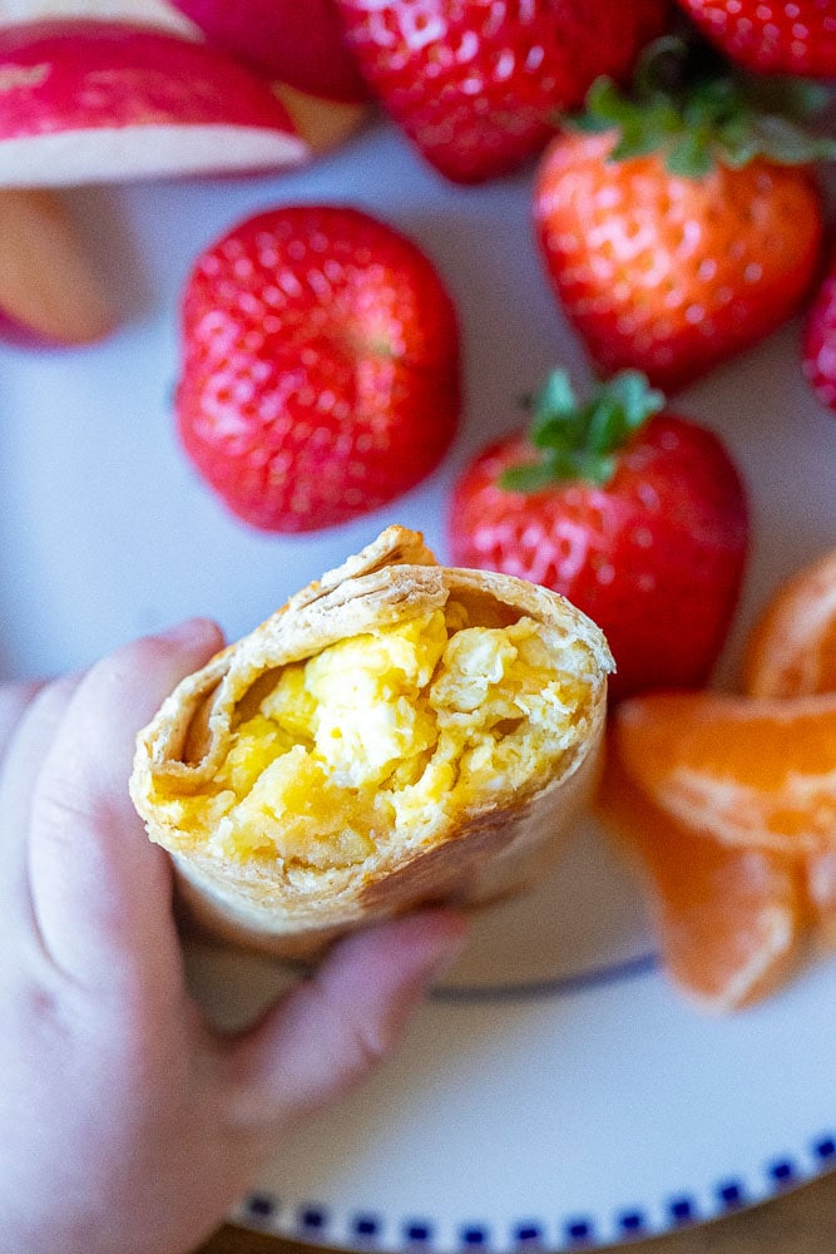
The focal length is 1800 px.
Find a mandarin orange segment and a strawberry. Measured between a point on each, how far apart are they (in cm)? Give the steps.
Mandarin orange segment: pixel (707, 899), depth ≈ 25.7 cm
Strawberry: pixel (614, 524), depth ≈ 24.1 cm
Offset in the image plane ≈ 5.5 cm
Depth offset = 25.7 - 24.1 = 1.6 cm
Straight-line distance = sqrt(offset in the image plane^2 + depth offset^2) = sqrt(5.5^2 + 1.6^2) = 5.7 cm
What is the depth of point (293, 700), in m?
0.191
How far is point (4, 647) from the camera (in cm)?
27.5
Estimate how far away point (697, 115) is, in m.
0.239
